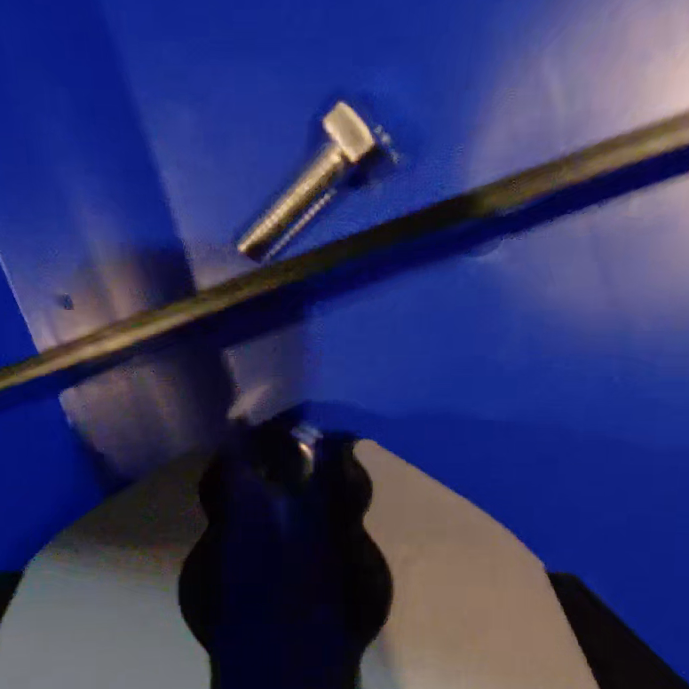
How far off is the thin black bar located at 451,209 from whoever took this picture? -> Around 11.0 centimetres.
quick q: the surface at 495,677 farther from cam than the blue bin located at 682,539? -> No
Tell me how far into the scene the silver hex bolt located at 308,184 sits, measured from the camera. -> 13.3 centimetres or so.
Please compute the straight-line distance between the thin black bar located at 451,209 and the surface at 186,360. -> About 6.5 centimetres apart.
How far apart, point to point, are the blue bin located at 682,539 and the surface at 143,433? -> About 11.2 centimetres apart.
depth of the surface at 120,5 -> 14.3 centimetres, roughly.
